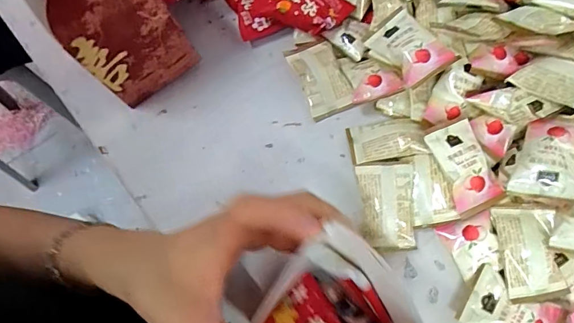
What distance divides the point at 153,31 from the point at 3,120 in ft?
3.838

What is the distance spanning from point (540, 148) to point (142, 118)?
0.318m

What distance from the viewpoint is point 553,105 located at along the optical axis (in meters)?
0.285

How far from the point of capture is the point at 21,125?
4.208ft

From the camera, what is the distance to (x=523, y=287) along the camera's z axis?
266mm

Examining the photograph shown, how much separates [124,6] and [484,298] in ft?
1.056

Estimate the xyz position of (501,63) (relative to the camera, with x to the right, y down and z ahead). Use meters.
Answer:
(0.166, -0.076, 0.311)

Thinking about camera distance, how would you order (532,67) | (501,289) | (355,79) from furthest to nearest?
(355,79) > (532,67) > (501,289)

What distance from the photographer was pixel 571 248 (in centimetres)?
26.0

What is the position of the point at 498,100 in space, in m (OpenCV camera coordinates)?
(0.158, -0.046, 0.299)

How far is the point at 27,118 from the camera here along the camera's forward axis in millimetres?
1286

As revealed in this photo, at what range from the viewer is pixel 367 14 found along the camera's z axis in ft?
1.258

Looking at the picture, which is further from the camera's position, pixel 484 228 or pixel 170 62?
pixel 170 62

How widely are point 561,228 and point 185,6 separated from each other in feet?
1.204

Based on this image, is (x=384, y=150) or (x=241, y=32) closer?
(x=384, y=150)

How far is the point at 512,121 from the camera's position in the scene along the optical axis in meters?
0.295

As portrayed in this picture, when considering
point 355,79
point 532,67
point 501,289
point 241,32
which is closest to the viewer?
point 501,289

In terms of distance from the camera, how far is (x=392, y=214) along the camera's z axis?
30.4 centimetres

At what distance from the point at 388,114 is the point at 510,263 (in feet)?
0.493

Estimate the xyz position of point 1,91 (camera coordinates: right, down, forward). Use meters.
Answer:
(-0.765, -0.188, 1.253)

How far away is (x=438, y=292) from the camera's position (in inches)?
11.51

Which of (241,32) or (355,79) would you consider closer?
(355,79)
